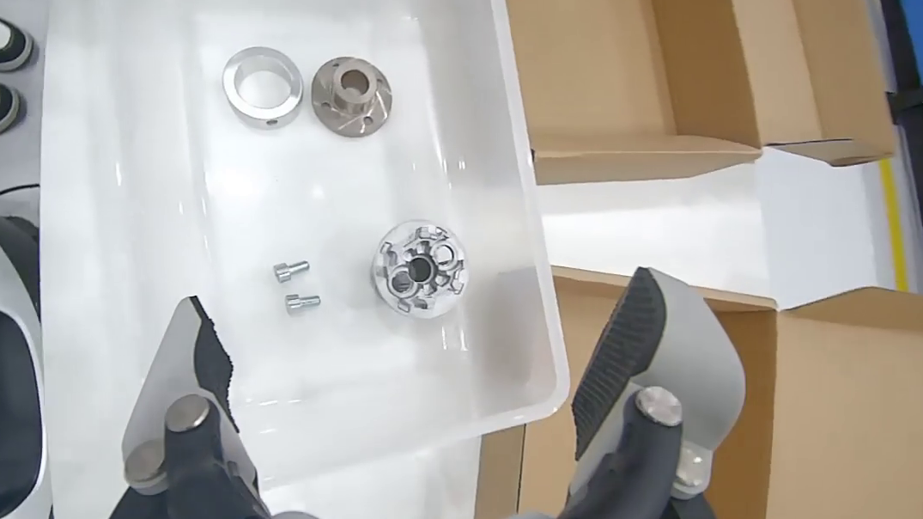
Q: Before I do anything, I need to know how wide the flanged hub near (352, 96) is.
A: 57 mm
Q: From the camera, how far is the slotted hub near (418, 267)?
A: Depth: 249 mm.
